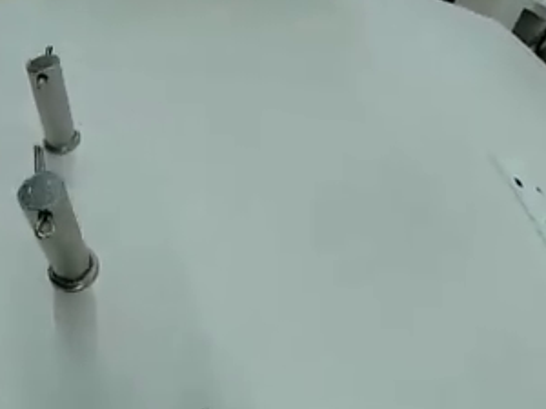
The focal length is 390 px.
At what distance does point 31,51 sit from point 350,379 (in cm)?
36.8

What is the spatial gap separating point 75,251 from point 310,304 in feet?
0.38

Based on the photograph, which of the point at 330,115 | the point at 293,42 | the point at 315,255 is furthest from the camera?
the point at 293,42

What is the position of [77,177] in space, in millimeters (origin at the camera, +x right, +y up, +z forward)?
(-114, 20, 208)

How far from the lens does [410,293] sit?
0.685 ft

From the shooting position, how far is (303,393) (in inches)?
6.30

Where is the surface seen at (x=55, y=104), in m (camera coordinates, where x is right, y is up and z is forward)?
(-0.122, 0.064, 0.196)

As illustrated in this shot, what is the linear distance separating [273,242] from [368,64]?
0.26 metres

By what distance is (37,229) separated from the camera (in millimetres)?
122

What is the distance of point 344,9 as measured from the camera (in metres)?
0.47

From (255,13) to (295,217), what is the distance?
11.31 inches

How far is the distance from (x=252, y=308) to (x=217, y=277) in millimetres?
23

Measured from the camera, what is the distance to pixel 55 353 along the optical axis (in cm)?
14.3

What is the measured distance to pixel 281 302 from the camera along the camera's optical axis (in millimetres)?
187

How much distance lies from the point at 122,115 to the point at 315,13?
30.1 centimetres

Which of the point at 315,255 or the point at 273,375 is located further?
the point at 315,255

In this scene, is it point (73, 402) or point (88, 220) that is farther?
point (88, 220)

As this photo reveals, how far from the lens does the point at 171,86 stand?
28.0 centimetres

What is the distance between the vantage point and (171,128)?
0.25 meters

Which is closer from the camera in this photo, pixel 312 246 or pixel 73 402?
pixel 73 402

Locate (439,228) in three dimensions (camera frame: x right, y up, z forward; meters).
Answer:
(0.114, -0.012, 0.248)

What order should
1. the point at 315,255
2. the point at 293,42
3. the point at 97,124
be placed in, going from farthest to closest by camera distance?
the point at 293,42 > the point at 97,124 > the point at 315,255

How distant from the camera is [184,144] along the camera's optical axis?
24.2 cm
